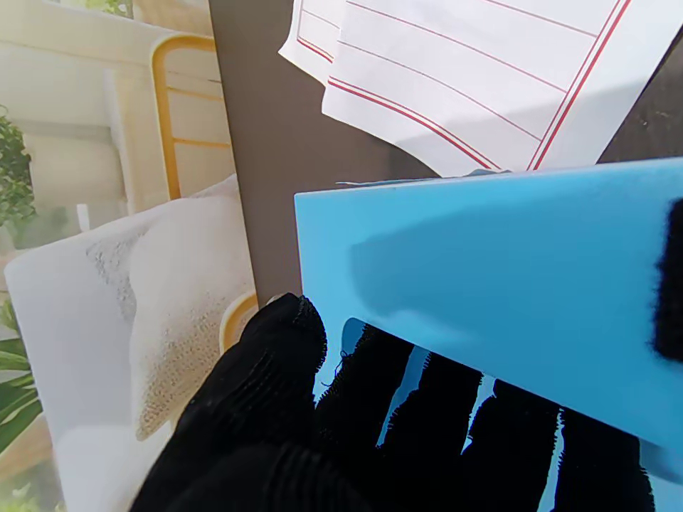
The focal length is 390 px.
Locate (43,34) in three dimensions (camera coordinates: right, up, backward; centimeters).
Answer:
(-25.7, 19.2, -35.5)

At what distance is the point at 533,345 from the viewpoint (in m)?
0.073

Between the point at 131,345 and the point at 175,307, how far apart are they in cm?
5.3

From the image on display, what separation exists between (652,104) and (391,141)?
0.349 feet

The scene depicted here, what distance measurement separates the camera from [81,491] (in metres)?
0.345

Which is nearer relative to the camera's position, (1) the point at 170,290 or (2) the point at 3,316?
(2) the point at 3,316

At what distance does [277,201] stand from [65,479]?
302 millimetres

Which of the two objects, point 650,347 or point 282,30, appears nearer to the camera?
point 650,347

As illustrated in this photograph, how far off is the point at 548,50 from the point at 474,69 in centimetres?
2.9

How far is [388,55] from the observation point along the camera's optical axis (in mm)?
174

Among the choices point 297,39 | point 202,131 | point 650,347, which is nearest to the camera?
point 650,347

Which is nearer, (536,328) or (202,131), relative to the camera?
(536,328)

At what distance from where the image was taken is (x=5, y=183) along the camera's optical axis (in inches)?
12.91

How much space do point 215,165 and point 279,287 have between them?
172 mm

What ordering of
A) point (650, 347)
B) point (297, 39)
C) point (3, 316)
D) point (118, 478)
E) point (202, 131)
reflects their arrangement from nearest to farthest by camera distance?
1. point (650, 347)
2. point (297, 39)
3. point (3, 316)
4. point (118, 478)
5. point (202, 131)

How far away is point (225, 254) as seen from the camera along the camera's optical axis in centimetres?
44.5

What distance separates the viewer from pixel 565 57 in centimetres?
11.7

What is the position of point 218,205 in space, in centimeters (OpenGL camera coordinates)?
(-13.5, 5.6, -44.3)

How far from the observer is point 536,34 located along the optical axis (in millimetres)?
124

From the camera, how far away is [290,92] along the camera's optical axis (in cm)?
28.2

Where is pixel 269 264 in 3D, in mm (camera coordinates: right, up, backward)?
(-68, -8, -376)

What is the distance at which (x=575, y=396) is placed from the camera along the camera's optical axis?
68 mm
